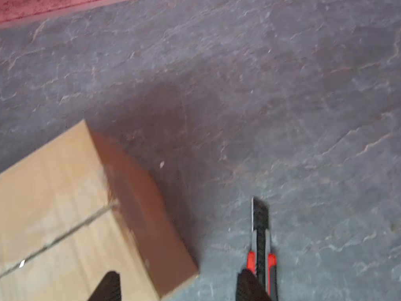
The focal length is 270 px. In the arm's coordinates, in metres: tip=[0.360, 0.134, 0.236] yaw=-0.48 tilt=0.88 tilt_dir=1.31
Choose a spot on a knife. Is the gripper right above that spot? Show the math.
Knife: at (260, 245)
Where the gripper would land: (223, 262)
Gap right in the picture ≈ 0.041 m
Gap up in the picture ≈ 0.016 m
Picture right, in the arm's axes = (cos(yaw), sin(yaw)) = (cos(-0.48), sin(-0.48)) = (0.887, -0.462)
Picture up, in the arm's axes = (-sin(yaw), cos(yaw)) = (0.462, 0.887)
Move = gap right * picture right + gap up * picture up = 0.041 * (0.887, -0.462) + 0.016 * (0.462, 0.887) = (0.044, -0.005) m
Goal = tip + move = (0.360, 0.134) + (0.044, -0.005) = (0.404, 0.129) m
Length of the move = sqrt(0.044^2 + (-0.005)^2) = 0.044 m
Lined up (within 0.02 m)? 0.044 >= 0.02, so no
